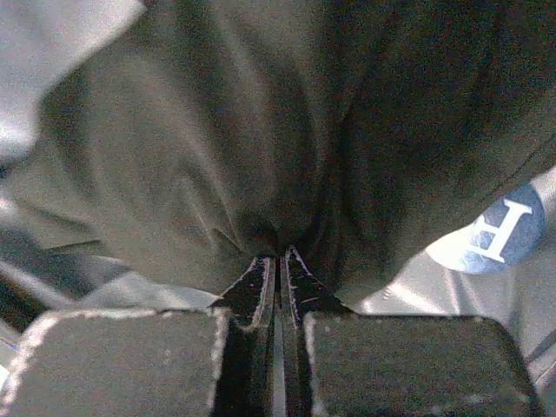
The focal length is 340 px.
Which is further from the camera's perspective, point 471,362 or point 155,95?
point 155,95

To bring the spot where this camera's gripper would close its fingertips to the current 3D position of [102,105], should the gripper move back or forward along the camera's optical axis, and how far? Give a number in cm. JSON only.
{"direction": "forward", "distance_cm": 4.1}

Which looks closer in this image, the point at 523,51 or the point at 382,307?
the point at 523,51

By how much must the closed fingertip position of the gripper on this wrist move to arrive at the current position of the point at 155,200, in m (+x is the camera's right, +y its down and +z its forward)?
(-0.064, -0.019, 0.030)

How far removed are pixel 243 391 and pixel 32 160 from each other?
223mm

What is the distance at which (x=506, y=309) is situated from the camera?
0.22m

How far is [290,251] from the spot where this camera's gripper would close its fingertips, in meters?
0.02

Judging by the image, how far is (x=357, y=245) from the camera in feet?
0.55

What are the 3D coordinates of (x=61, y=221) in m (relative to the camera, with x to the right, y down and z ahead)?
(-0.143, 0.012, 0.222)

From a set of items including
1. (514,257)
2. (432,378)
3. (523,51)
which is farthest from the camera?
(514,257)

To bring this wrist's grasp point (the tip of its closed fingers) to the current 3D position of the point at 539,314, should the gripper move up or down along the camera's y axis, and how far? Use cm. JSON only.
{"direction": "down", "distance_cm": 5.4}

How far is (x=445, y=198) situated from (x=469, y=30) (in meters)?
0.08

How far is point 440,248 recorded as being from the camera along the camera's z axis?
0.21 metres

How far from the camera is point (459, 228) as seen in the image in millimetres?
192

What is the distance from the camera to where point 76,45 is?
23.6 cm

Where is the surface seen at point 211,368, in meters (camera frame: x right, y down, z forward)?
(-0.007, 0.016, 0.032)

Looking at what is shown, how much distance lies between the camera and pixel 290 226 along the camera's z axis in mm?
147

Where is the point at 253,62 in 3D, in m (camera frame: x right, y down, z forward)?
(-0.012, -0.060, 0.147)

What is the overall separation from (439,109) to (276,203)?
94mm

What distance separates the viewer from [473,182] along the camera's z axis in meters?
0.17

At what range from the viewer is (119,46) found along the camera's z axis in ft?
0.59

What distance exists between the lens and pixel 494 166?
171mm

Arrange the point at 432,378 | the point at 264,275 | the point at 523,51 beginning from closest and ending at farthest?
the point at 432,378 → the point at 264,275 → the point at 523,51

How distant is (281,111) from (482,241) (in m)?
0.15

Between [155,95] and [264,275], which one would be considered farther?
[155,95]
